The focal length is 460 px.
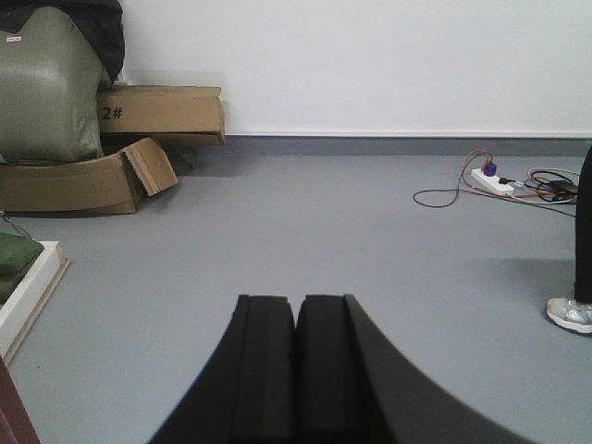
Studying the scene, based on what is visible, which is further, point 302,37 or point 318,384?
point 302,37

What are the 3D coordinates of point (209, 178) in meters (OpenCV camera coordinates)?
(-0.404, -0.127, 2.152)

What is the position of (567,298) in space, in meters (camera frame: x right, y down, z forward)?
(0.882, 0.301, 1.498)

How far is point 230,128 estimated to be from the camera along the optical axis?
232.2 centimetres

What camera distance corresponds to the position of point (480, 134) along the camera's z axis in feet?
7.701

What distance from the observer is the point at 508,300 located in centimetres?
148.5

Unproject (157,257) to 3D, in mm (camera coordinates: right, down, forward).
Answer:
(-490, 185, 1636)

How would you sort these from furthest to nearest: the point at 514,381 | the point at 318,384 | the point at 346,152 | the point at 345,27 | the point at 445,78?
the point at 346,152 > the point at 445,78 > the point at 345,27 > the point at 514,381 > the point at 318,384

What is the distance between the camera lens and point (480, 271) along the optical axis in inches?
63.25

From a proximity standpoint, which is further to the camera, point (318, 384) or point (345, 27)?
point (345, 27)

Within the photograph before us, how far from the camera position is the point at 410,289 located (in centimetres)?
151.8

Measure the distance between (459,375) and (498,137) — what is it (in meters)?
1.507

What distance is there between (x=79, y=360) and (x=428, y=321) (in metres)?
1.002

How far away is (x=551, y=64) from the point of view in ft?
7.073

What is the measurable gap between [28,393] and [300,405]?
4.350 feet

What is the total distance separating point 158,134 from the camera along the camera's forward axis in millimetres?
1970

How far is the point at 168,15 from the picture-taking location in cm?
201.6

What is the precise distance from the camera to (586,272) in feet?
4.470

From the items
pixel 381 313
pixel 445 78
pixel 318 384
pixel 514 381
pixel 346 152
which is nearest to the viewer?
pixel 318 384

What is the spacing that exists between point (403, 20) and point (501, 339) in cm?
140.1

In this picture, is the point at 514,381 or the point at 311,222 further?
the point at 311,222

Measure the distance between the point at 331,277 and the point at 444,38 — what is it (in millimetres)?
1257

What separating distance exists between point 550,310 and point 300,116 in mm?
1394
